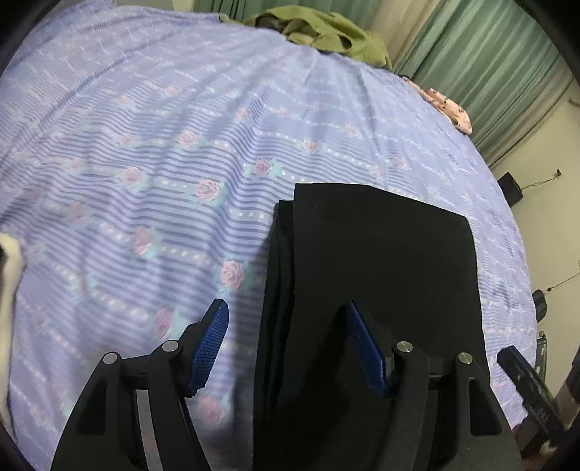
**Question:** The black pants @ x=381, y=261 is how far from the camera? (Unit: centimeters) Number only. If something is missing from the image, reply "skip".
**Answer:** 14.7

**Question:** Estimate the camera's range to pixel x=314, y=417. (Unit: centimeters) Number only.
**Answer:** 9.5

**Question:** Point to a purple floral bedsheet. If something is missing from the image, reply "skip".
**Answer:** x=144, y=144

